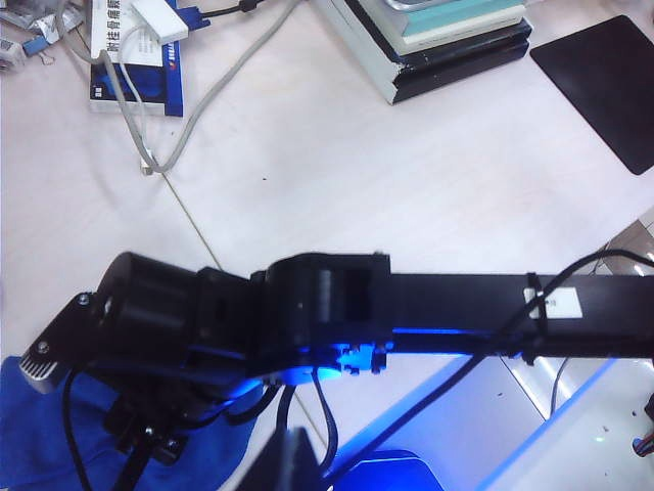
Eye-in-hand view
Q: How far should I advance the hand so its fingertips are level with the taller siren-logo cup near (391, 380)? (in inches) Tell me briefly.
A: The camera can't see the taller siren-logo cup from here.
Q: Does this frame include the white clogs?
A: no
